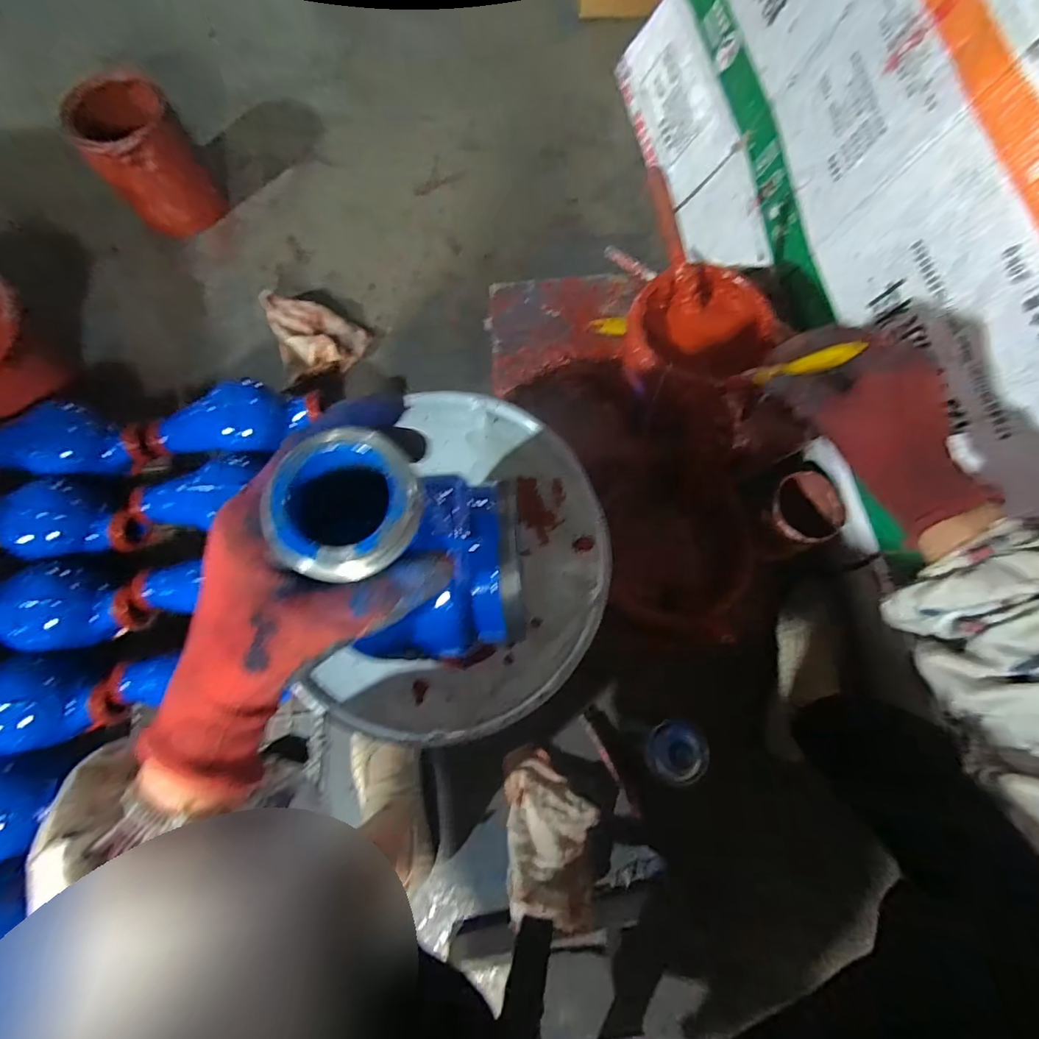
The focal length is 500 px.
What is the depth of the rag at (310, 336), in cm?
79.7
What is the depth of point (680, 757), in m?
0.51
